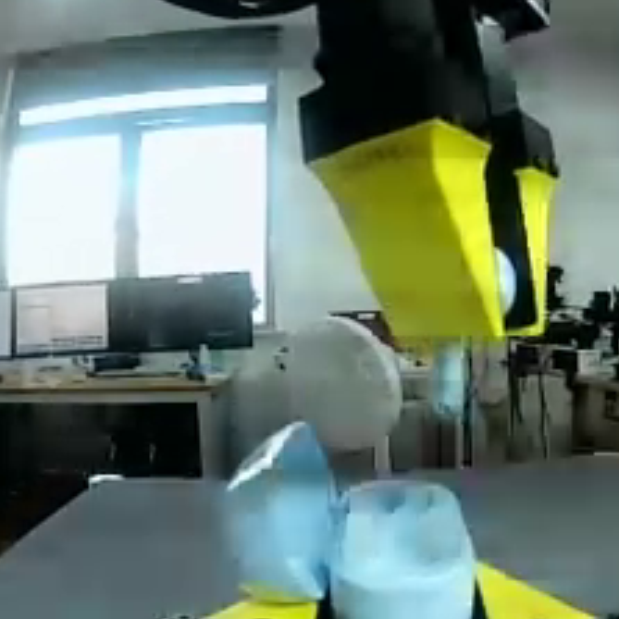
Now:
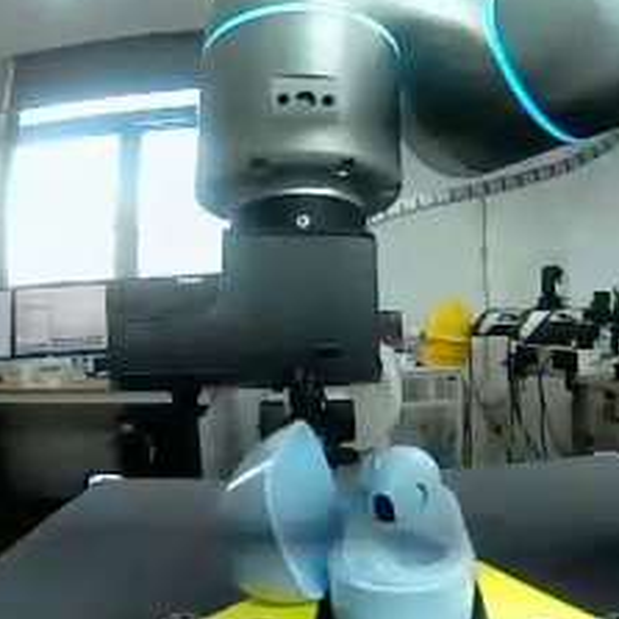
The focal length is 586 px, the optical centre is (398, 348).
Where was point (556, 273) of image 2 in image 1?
[557, 273]
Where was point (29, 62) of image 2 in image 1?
[28, 63]
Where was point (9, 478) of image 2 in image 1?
[10, 478]
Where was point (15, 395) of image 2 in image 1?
[16, 395]
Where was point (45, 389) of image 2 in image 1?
[46, 389]
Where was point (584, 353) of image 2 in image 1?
[584, 353]
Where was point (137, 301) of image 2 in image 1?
[137, 301]
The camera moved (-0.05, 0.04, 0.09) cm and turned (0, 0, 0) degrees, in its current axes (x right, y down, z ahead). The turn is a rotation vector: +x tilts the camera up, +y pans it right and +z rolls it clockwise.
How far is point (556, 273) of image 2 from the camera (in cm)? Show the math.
Same point in image 1: (557, 273)
Lens distortion: small
Without the rotation = (557, 273) rotated by (0, 0, 0) degrees = (557, 273)
Disparity in x = 557 - 556 = 1 px, too small to triangulate
Estimated depth ≈ 209.5 cm
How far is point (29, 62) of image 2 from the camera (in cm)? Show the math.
Same point in image 1: (28, 63)
Lens distortion: too large to triangulate
Estimated depth ≈ 248.1 cm
